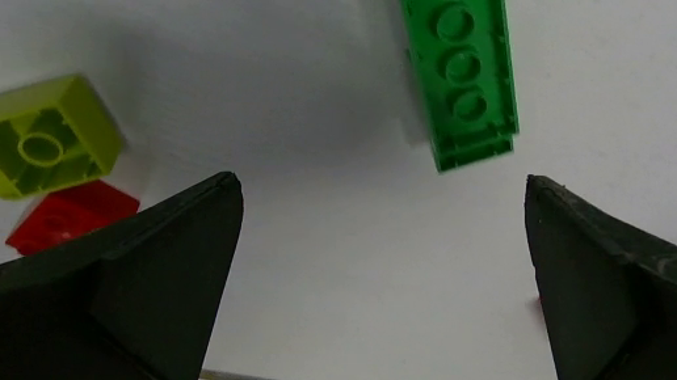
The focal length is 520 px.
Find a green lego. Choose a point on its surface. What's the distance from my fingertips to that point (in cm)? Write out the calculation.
Where the fingertips would meet: pixel (381, 186), depth ~ 14.9 cm
Green lego: pixel (55, 139), depth ~ 16.8 cm
Forward = object depth - fingertip depth = 16.8 - 14.9 = 1.9 cm
Right of the fingertips ~ -10.8 cm
Down from the fingertips ~ -1.3 cm
Distance = sqrt(forward**2 + right**2 + down**2) = sqrt(1.9**2 + (-10.8)**2 + (-1.3)**2) = 11.0 cm
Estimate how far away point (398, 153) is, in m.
0.22
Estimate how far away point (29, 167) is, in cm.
17.5
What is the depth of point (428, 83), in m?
0.18
